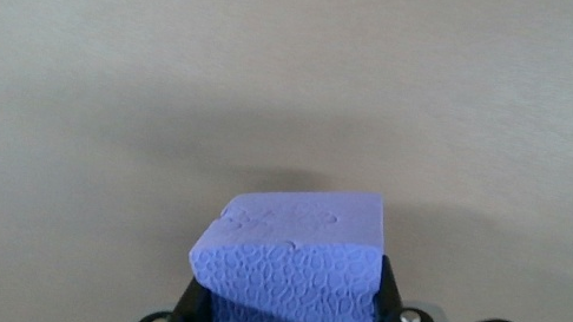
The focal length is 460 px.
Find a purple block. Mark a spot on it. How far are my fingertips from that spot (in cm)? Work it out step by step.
Where the fingertips would meet: pixel (297, 276), depth ≈ 16.4 cm
Purple block: pixel (289, 262), depth ≈ 12.9 cm
Forward = object depth − fingertip depth = 12.9 − 16.4 = -3.5 cm
Right of the fingertips ≈ 0.0 cm
Down from the fingertips ≈ -1.7 cm
Straight-line distance = √(forward² + right² + down²) = √((-3.5)² + 0.0² + (-1.7)²) = 3.9 cm
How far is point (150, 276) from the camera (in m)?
0.274
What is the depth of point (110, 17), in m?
0.280
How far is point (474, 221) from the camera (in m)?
0.244
